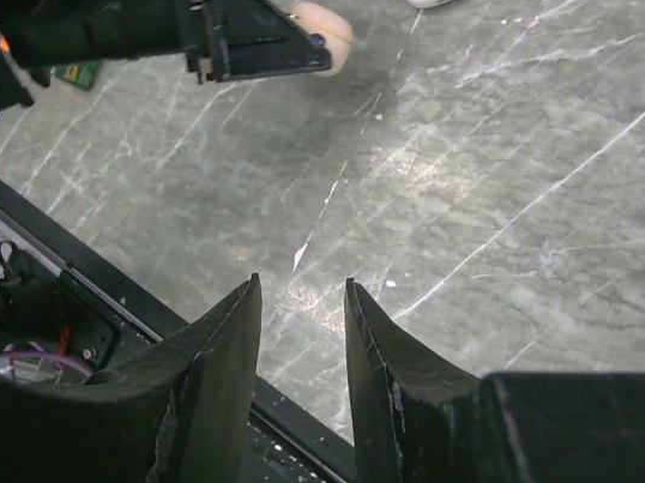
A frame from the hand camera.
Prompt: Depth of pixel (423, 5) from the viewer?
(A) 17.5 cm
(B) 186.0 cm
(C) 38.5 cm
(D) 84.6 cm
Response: (C) 38.5 cm

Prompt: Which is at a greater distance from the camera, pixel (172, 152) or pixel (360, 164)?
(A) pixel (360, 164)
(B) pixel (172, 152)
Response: (B) pixel (172, 152)

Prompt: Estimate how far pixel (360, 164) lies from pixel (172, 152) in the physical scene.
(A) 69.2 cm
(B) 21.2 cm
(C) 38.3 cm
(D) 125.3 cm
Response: (B) 21.2 cm

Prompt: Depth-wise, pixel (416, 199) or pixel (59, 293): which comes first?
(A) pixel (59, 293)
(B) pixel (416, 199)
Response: (B) pixel (416, 199)

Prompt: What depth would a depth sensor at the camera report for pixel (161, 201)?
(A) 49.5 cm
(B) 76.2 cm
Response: (A) 49.5 cm

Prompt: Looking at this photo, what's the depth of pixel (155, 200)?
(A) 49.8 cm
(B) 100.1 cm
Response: (A) 49.8 cm

